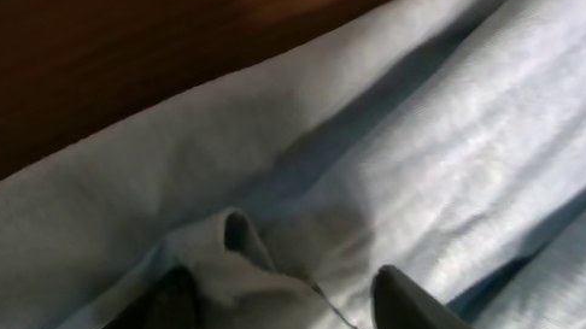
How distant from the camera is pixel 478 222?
109 millimetres

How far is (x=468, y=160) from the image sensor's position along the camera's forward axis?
0.103 m

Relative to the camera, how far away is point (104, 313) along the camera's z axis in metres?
0.093

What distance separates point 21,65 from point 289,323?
0.086 metres

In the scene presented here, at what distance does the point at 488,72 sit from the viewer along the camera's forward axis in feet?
0.317

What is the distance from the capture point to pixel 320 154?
9.8 centimetres

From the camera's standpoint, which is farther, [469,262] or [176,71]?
[469,262]

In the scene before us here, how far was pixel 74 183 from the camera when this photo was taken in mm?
86

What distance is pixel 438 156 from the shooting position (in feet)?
0.327

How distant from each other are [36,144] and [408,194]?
8.9cm

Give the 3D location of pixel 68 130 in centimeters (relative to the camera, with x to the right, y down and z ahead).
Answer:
(-5.1, -0.8, 8.7)

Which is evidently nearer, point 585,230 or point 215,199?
point 215,199

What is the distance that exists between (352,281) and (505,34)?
7.3 cm

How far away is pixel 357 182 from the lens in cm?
9.8

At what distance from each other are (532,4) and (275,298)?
0.096 meters

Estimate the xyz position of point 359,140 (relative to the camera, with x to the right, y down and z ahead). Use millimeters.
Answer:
(17, -6, 98)

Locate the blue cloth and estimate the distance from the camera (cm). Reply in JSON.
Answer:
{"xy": [245, 257], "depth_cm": 9.6}
